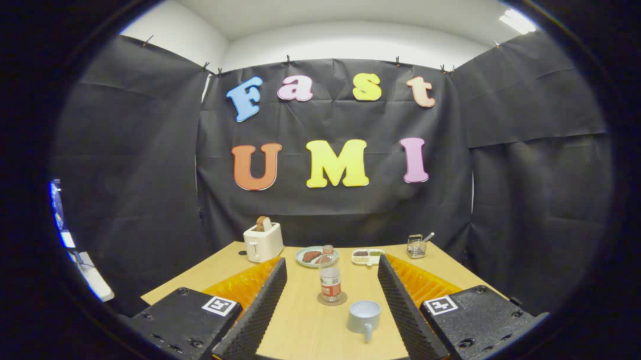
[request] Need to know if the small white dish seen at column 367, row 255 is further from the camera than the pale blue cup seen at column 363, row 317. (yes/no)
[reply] yes
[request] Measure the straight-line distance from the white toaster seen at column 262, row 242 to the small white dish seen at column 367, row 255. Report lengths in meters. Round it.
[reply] 0.49 meters
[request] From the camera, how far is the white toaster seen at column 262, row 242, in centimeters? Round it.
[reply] 76 centimeters
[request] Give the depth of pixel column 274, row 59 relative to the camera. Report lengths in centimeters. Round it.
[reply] 116 centimeters
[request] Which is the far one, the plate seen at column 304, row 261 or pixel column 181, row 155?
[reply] pixel column 181, row 155
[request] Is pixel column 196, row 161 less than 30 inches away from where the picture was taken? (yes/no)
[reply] no
